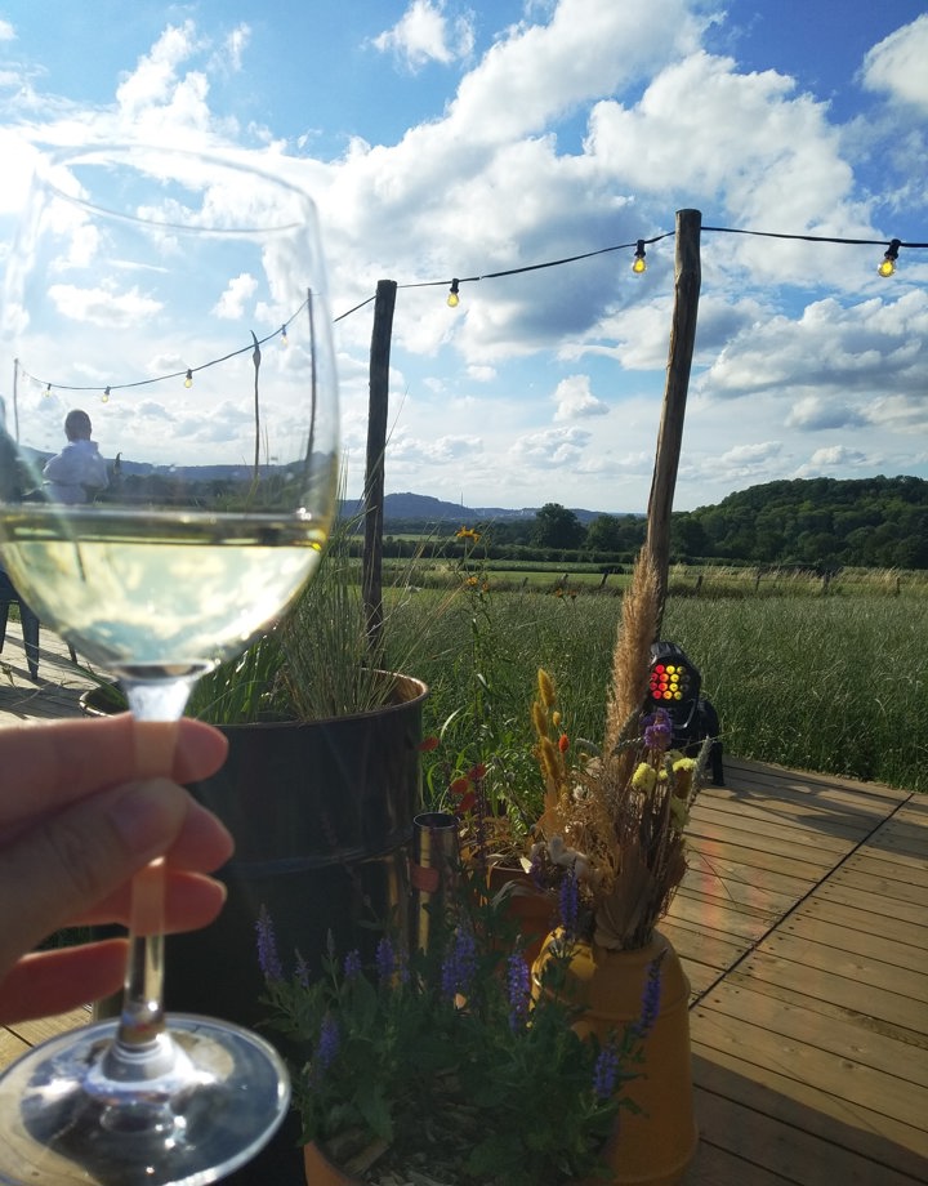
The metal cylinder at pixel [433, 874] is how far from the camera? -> 183.6 centimeters
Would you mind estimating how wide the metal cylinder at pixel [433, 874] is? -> 7.3 centimeters
